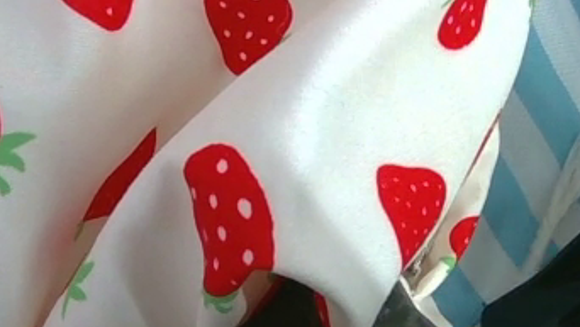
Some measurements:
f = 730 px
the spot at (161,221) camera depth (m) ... 0.112
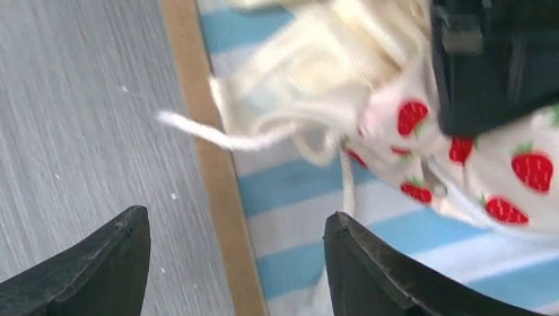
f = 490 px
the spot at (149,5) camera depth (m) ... 0.315
